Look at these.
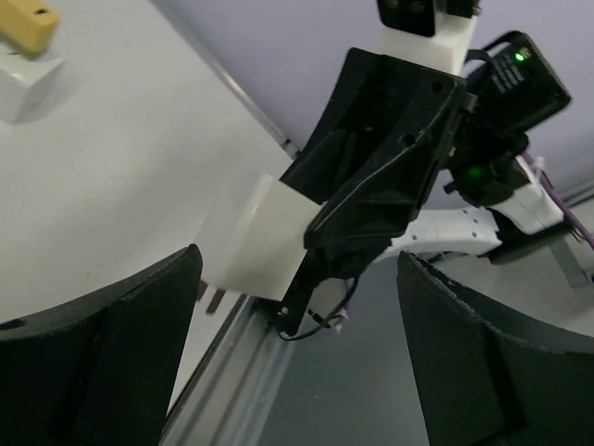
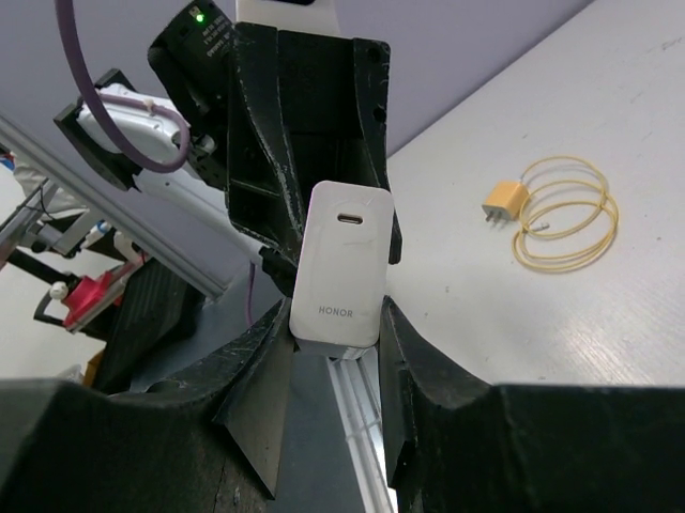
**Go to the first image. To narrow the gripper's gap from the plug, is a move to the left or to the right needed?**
left

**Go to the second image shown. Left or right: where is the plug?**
right

